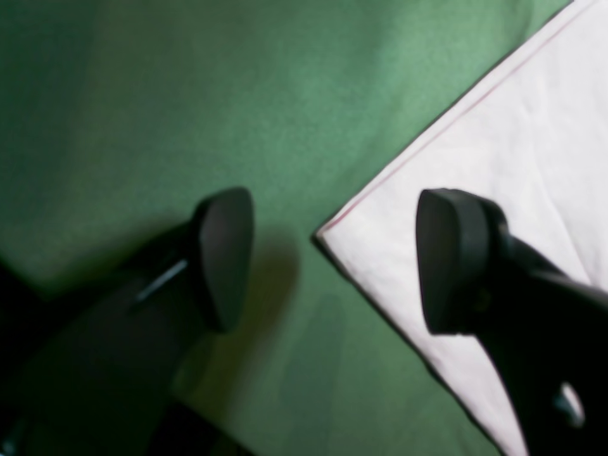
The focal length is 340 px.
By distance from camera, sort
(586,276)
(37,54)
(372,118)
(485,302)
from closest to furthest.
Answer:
(485,302), (37,54), (372,118), (586,276)

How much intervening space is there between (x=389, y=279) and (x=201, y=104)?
11.3 centimetres

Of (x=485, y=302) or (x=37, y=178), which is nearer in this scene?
(x=485, y=302)

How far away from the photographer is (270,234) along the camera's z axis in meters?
0.148

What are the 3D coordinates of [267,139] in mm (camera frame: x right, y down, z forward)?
(-14, -37, 145)

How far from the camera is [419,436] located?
181 millimetres

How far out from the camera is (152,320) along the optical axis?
72 mm

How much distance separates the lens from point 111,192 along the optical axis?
0.423 feet

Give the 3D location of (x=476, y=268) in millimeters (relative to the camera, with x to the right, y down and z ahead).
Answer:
(39, 9, 74)

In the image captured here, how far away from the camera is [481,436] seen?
0.196m

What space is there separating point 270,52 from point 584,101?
21.1 centimetres

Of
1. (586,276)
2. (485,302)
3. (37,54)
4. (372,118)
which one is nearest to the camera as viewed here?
(485,302)

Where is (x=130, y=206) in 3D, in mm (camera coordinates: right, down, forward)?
(-62, -8, 131)

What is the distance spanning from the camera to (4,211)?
0.120 metres

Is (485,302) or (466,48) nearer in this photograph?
(485,302)

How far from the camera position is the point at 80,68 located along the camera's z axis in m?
0.124

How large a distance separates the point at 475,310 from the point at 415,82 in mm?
128

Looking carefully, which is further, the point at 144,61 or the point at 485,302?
the point at 144,61

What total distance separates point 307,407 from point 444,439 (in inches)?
3.60

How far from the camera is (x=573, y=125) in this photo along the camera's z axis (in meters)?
0.207

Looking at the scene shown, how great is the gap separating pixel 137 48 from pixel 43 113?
0.038 m

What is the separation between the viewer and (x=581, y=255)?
8.56 inches
